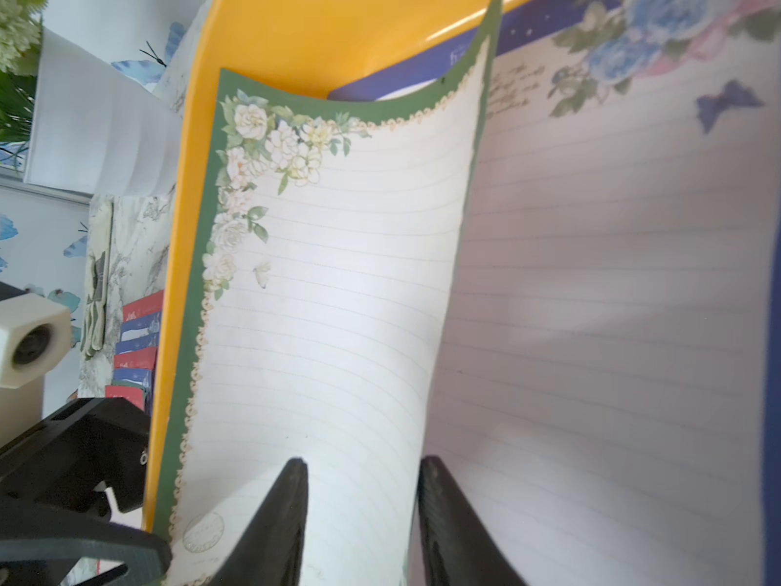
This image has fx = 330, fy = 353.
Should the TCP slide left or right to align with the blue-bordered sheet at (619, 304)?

The lateral correction needed for the blue-bordered sheet at (619, 304) is to the right.

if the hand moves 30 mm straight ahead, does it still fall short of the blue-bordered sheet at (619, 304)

no

